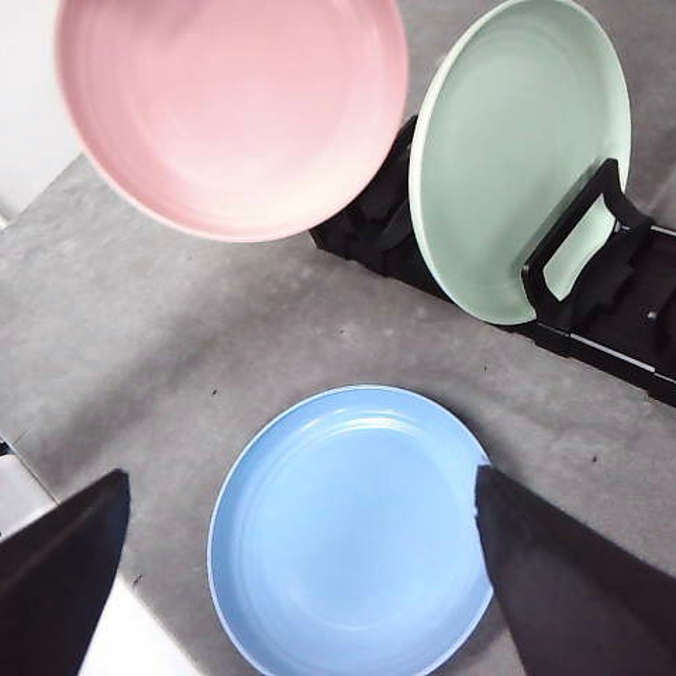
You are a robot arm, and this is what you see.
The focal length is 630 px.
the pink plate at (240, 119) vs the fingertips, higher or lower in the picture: Higher.
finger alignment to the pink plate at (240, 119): Left: 1.5 inches and up: 2.2 inches.
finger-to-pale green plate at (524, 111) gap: 14.5 inches.
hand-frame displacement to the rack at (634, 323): Right: 8.7 inches, down: 2.9 inches and forward: 11.6 inches.
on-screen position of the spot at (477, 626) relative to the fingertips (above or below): Below.
